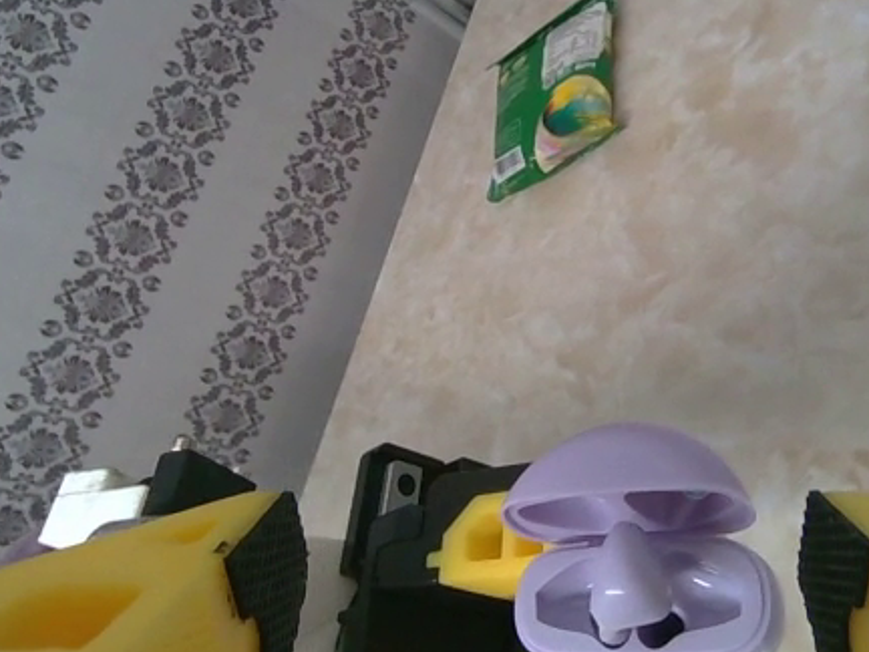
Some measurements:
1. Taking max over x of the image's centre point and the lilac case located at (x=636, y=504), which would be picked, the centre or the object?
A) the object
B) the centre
A) the object
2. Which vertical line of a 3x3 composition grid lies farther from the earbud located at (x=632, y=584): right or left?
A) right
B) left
B) left
